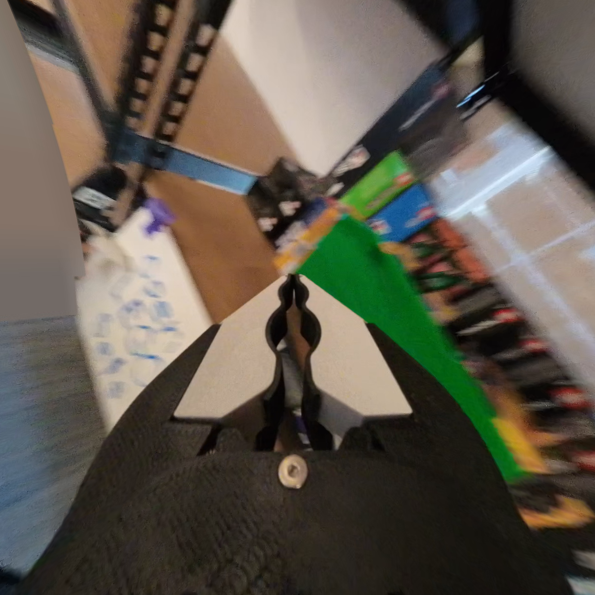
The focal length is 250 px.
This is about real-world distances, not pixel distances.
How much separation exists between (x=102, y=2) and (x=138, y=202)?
0.55 m

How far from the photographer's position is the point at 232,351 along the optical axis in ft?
0.27

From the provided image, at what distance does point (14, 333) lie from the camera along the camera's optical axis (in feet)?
2.23

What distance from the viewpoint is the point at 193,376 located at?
0.07 m

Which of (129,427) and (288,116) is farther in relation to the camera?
(288,116)

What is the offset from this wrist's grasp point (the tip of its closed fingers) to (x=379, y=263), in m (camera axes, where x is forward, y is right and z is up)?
(0.166, 0.107, 0.031)

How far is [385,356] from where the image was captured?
0.08m

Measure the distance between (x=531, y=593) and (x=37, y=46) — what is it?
6.977 feet

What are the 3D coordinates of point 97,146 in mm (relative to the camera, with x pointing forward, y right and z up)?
(1069, -855, 648)

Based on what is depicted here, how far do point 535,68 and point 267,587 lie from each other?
795 mm

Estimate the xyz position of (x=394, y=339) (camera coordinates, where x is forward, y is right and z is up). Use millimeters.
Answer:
(233, 91, -39)

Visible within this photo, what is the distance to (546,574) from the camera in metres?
0.04

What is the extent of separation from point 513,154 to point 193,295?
2.424 feet

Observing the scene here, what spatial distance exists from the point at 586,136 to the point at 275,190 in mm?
619

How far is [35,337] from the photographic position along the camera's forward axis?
703mm

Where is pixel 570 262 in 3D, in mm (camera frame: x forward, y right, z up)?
(524, 572, 72)

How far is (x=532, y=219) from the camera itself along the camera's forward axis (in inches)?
21.74

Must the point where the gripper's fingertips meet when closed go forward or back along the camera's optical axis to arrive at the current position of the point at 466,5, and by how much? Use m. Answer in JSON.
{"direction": "forward", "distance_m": 0.338}

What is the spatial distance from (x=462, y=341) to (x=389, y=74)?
0.75m

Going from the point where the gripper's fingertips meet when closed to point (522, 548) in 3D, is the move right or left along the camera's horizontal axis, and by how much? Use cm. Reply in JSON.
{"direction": "right", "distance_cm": 4.1}

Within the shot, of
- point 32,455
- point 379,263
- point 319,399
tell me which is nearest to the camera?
point 319,399

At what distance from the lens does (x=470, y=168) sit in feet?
2.01

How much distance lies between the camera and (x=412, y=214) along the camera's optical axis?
0.46m

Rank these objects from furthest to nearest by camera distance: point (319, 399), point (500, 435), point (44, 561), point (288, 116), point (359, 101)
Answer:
point (288, 116) → point (359, 101) → point (500, 435) → point (319, 399) → point (44, 561)

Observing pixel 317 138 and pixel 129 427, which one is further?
pixel 317 138

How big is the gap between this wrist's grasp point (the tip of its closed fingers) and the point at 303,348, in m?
0.13
